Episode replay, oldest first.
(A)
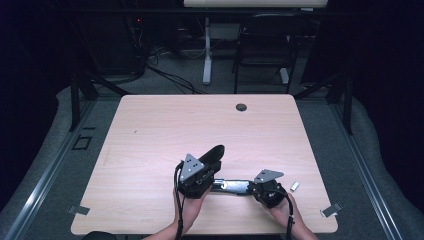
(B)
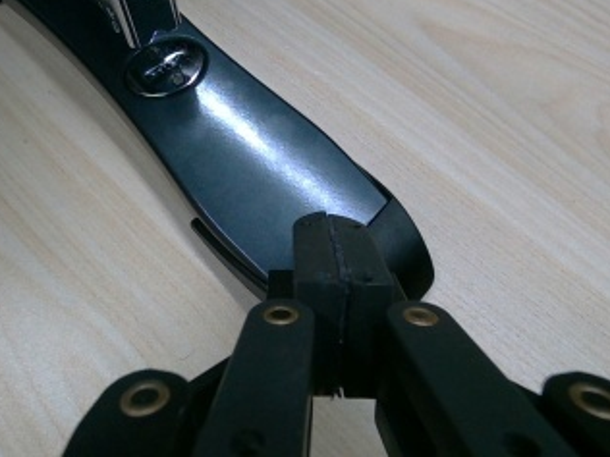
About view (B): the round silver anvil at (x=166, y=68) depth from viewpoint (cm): 13.8
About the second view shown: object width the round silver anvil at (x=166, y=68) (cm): 2.6
